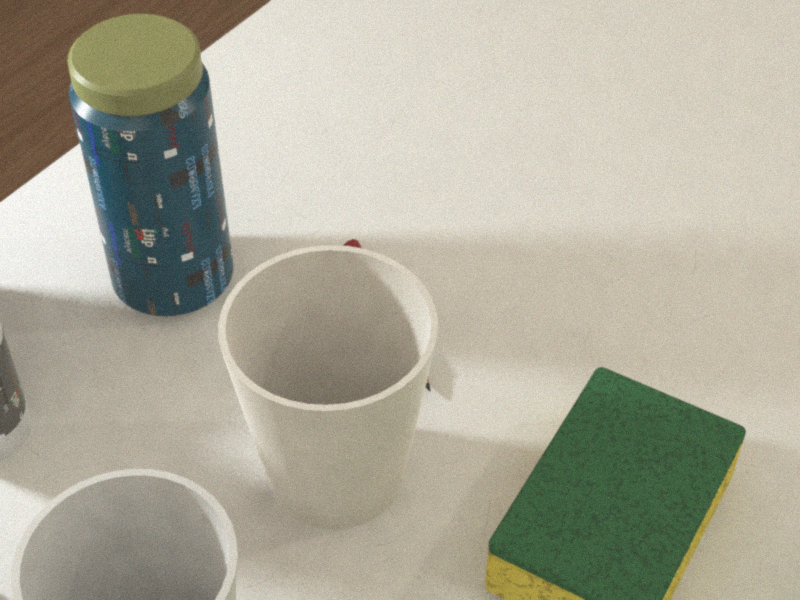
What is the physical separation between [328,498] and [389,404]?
0.07 metres

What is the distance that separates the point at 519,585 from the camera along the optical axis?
0.59 metres

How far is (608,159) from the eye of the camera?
79.7 centimetres

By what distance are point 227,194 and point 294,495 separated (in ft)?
0.75

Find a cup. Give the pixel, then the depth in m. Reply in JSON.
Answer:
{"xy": [330, 356], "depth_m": 0.639}

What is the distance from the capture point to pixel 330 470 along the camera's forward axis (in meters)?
0.58

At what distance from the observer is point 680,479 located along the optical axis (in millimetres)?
601

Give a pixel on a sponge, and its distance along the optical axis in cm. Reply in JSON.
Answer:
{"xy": [615, 498], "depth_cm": 59.4}

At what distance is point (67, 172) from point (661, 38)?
1.240 ft

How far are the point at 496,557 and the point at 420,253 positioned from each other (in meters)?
0.21

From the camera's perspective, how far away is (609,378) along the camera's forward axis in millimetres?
639

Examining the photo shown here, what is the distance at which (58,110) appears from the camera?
7.224 feet

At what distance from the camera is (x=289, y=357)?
2.069ft

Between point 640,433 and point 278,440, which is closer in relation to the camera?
point 278,440

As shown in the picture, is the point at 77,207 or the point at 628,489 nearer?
the point at 628,489

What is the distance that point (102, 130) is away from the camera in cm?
61.8

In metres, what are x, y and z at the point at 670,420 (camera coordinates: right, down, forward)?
(0.122, 0.054, 0.623)

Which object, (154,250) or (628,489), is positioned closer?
(628,489)

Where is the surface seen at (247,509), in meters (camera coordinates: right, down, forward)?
(-0.070, 0.097, 0.635)
